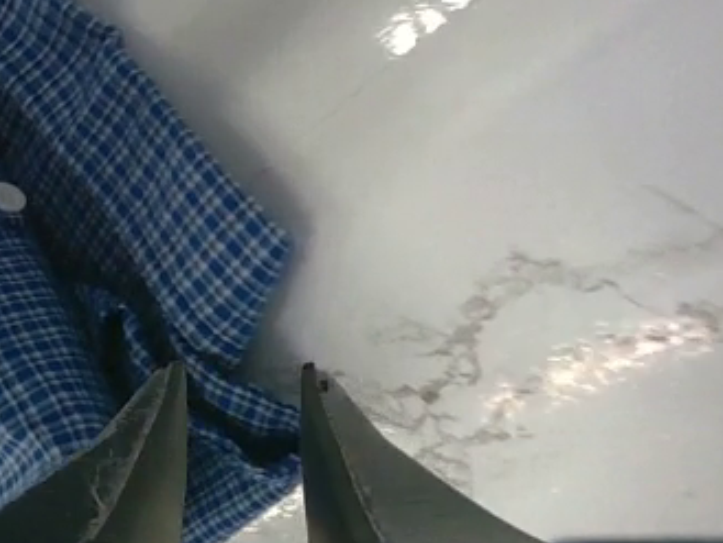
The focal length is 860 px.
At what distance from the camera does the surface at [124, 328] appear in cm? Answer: 25.7
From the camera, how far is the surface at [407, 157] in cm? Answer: 21.4
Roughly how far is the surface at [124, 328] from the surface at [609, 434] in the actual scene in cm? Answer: 14.1
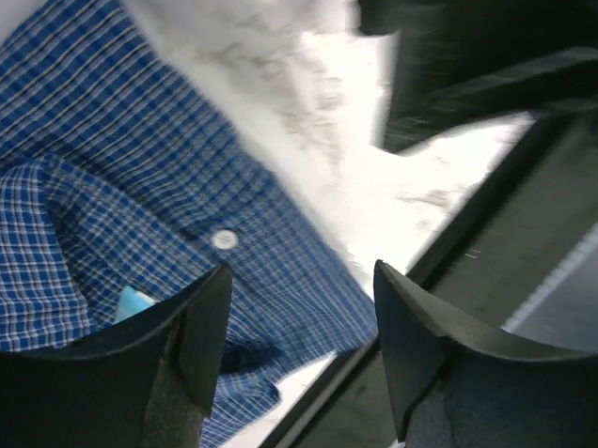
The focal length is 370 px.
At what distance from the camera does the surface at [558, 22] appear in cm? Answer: 7.9
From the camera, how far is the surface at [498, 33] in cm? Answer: 8.1
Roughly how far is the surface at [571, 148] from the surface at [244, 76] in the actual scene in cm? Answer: 25.6
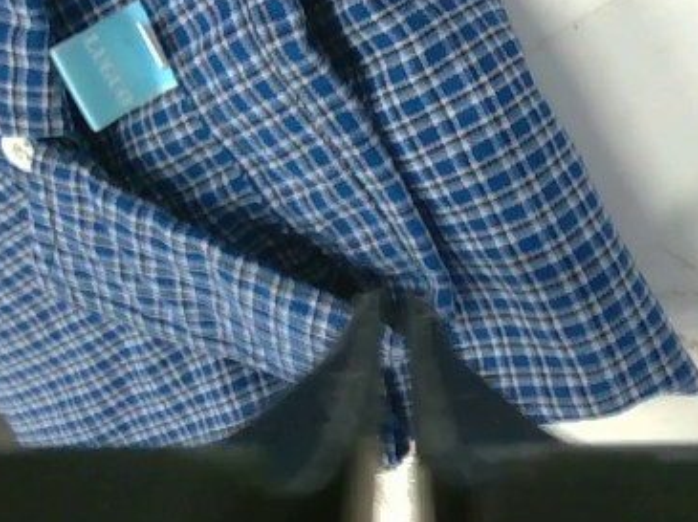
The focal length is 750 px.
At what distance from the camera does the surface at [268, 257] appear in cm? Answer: 18.6
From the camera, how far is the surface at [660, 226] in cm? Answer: 17.1
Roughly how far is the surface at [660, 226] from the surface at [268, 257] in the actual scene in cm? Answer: 9.4
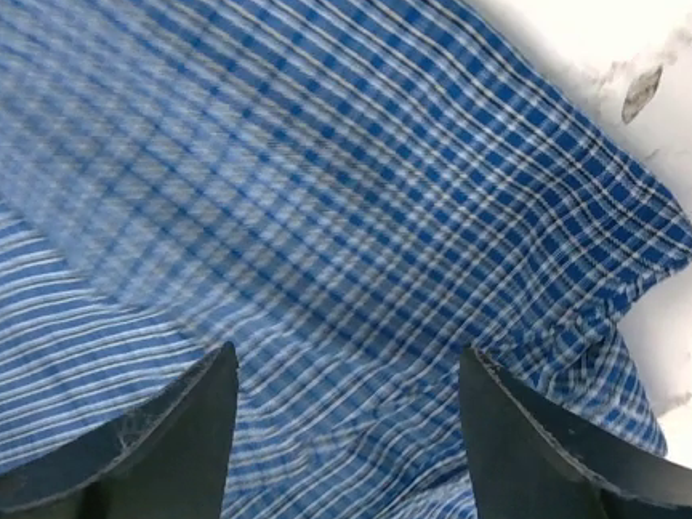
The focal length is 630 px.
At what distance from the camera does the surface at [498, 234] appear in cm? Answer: 16.7
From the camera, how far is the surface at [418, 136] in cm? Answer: 16.1
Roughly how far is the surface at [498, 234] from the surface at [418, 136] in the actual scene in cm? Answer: 3.4
